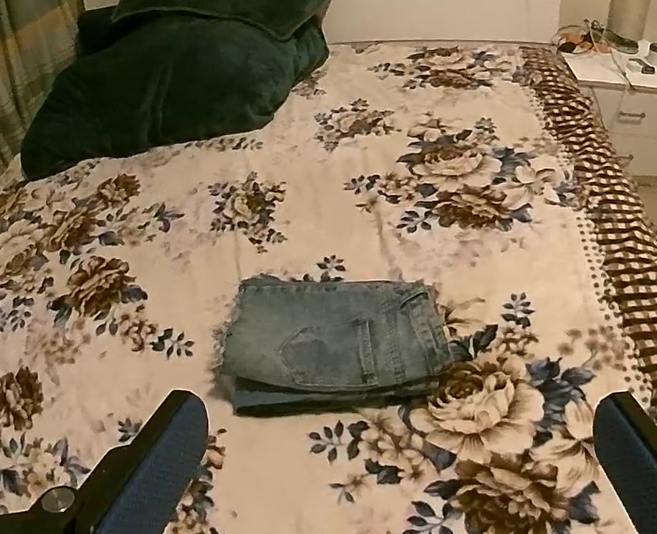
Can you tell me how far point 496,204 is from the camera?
0.975 metres

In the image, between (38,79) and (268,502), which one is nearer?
(268,502)

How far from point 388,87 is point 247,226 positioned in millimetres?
646

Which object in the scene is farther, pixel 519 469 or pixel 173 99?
pixel 173 99

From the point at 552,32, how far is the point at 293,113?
3.309ft

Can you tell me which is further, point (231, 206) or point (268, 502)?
point (231, 206)

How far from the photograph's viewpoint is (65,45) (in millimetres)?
1741

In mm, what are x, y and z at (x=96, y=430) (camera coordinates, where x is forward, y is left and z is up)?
(755, 412, -282)

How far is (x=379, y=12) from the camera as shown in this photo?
1.561 m

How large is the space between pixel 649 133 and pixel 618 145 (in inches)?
5.33

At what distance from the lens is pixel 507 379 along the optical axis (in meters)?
0.713

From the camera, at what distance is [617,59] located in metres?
1.457

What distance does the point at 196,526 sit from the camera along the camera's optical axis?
0.630 metres

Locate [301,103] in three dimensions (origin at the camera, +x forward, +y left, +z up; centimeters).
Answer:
(136.1, 8.7, 47.0)

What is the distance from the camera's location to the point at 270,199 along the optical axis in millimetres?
1087

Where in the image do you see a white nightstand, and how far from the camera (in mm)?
(638, 100), 1396 mm

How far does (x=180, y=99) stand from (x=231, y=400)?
34.31 inches

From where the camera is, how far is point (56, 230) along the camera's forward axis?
3.711 feet
